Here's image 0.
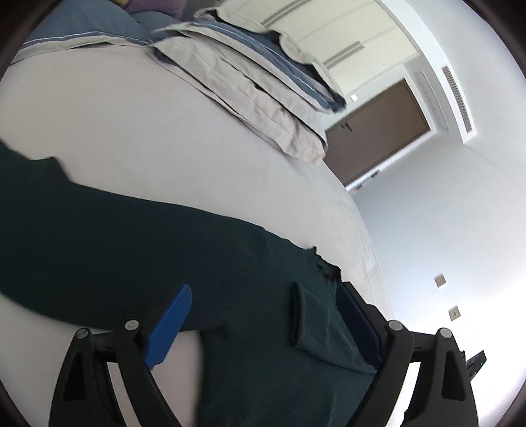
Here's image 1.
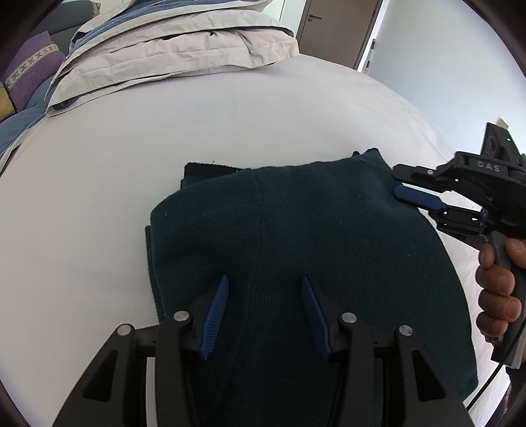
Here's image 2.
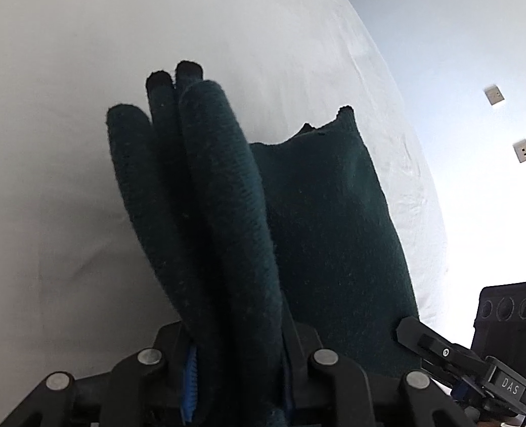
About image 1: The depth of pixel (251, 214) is 4.7 inches.
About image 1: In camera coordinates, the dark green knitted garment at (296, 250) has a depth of 4.6 inches.
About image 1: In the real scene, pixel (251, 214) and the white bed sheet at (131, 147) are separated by 7.2 inches, point to point.
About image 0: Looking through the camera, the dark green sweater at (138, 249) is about 6.2 inches away.
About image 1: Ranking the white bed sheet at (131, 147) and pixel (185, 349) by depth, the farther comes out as the white bed sheet at (131, 147).
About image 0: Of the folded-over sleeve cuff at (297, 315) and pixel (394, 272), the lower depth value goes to the folded-over sleeve cuff at (297, 315).
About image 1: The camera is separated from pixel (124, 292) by 4.2 inches.
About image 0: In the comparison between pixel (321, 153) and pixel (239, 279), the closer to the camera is pixel (239, 279).
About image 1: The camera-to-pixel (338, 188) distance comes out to 5.7 inches.
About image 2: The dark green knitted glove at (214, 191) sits 2.9 inches from the camera.
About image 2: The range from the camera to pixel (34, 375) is 4.1 inches.
